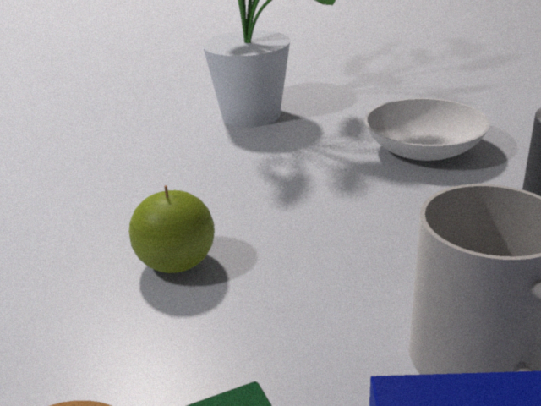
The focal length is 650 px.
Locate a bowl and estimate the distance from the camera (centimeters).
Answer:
(426, 128), 76.4 centimeters

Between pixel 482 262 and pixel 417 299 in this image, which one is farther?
pixel 417 299

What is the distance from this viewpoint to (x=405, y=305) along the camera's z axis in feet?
1.64

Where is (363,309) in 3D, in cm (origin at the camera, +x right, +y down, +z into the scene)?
(7.0, 8.1, 49.6)

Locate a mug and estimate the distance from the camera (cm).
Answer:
(488, 291), 37.1 cm

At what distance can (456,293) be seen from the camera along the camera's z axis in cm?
38.2

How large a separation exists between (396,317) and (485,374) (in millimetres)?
292

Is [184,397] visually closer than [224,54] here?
Yes

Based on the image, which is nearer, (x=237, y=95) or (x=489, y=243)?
(x=489, y=243)

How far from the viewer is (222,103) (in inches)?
31.63

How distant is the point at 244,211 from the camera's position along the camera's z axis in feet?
2.07

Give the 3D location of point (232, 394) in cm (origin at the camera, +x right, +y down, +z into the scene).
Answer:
(-2.3, 11.4, 38.6)

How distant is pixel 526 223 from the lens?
1.404 feet

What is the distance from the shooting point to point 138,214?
52.3 cm

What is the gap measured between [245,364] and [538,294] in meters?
0.20

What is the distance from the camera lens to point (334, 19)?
1.23 meters

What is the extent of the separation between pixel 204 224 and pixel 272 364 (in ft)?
0.43

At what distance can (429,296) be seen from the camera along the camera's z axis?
402mm

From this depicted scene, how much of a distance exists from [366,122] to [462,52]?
390 mm
